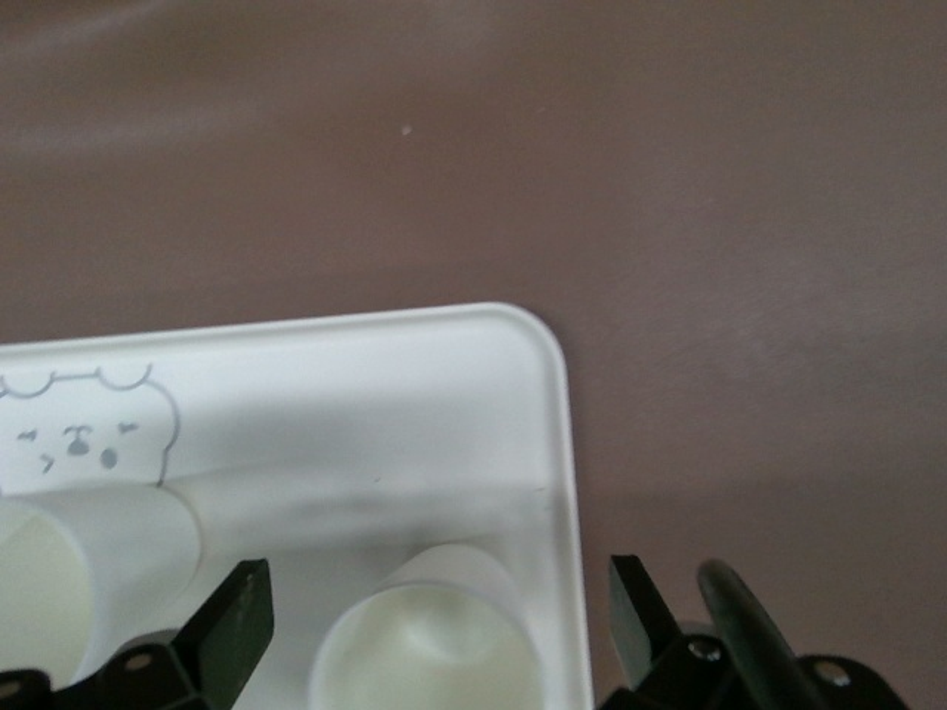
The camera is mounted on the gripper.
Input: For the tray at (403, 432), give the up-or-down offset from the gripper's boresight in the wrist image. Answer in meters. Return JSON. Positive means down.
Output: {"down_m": -0.013}
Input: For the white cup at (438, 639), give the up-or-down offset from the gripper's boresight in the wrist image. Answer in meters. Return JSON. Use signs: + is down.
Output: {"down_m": 0.078}
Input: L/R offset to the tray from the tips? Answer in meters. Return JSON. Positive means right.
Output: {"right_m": -0.022}
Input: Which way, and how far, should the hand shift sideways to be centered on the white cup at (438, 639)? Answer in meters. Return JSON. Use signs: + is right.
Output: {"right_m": -0.006}
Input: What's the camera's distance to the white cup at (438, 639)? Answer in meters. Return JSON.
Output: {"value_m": 0.257}
